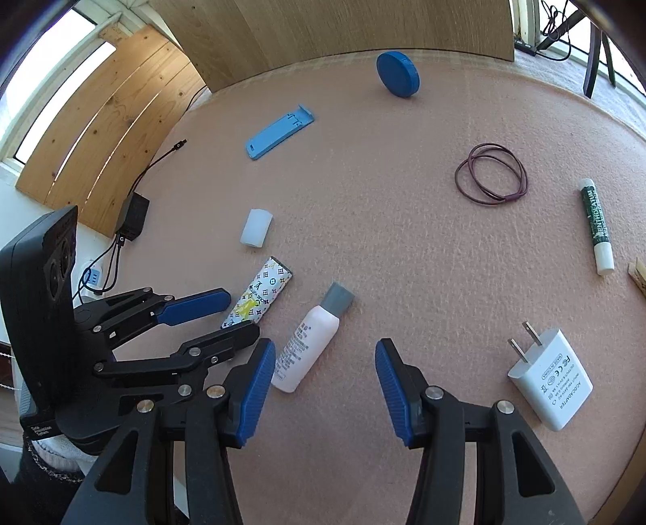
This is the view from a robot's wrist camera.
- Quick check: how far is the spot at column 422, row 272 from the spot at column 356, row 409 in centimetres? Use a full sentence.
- In the real scene, the spot at column 422, row 272 and the spot at column 356, row 409 are separated by 9.0 cm, point to point.
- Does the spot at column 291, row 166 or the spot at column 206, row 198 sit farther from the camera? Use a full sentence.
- From the camera's viewpoint, the farther of the spot at column 291, row 166 and the spot at column 206, row 198 is the spot at column 206, row 198.
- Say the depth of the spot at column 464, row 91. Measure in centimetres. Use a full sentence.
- Seen from the camera, the spot at column 464, row 91 lies at a depth of 16.1 cm.
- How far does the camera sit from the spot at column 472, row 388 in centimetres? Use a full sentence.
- The spot at column 472, row 388 sits 11.1 cm from the camera.
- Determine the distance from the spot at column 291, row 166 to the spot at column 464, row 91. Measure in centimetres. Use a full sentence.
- A straight line from the spot at column 291, row 166 to the spot at column 464, row 91 would be 19.0 cm long.
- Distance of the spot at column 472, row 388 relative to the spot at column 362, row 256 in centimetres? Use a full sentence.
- distance from the spot at column 362, row 256 to the spot at column 472, row 388 is roughly 10.5 cm
